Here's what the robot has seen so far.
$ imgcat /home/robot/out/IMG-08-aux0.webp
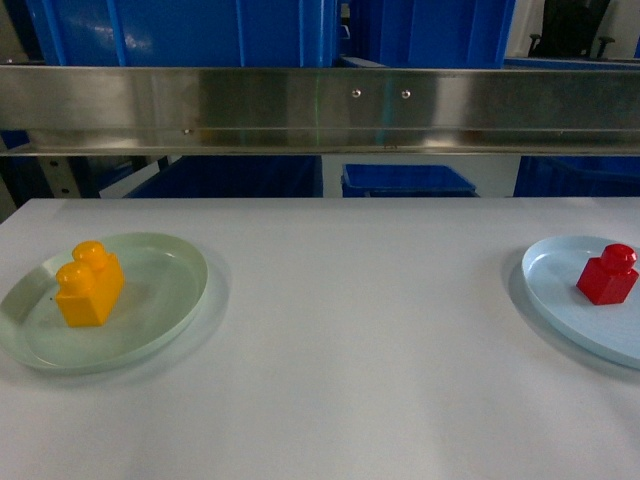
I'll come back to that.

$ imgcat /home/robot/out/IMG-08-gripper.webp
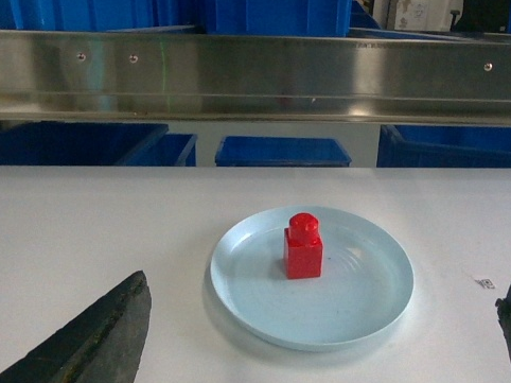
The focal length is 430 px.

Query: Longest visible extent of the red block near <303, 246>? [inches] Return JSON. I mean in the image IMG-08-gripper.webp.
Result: {"answer_in": 2.4}
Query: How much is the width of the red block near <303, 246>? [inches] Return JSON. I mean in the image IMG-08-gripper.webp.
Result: {"answer_in": 1.3}
